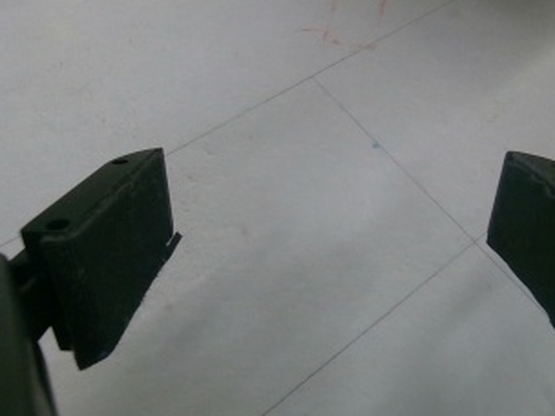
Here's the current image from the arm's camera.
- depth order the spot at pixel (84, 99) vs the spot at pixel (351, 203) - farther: the spot at pixel (84, 99)
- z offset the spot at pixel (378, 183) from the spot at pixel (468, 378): 1.2 inches
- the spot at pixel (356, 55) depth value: 6.8 inches
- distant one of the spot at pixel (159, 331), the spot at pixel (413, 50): the spot at pixel (413, 50)
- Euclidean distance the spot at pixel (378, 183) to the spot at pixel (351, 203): 0.5 inches
